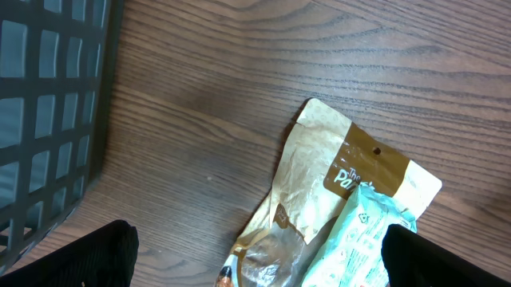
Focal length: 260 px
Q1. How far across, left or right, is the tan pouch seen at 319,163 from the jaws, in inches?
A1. The left/right displacement of the tan pouch seen at 319,163 relative to the tool tip is 2.1 in to the right.

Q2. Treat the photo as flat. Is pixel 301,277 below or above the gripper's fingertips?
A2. Pixel 301,277 appears below the gripper's fingertips in the photo.

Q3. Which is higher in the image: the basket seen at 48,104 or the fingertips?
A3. The basket seen at 48,104 is higher in the image.

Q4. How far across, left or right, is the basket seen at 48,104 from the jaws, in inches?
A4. The left/right displacement of the basket seen at 48,104 relative to the tool tip is 4.8 in to the left.

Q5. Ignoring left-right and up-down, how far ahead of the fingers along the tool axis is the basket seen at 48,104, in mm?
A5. The along-axis distance from the fingertips to the basket seen at 48,104 works out to 76 mm.

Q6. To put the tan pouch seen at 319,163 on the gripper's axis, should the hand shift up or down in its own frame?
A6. In the end effector's frame, pointing straight at the tan pouch seen at 319,163 requires the gripper to move down.

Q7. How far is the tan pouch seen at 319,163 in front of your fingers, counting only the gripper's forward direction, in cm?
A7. For the fingertips to be even with the tan pouch seen at 319,163, the arm must advance 12.0 cm.

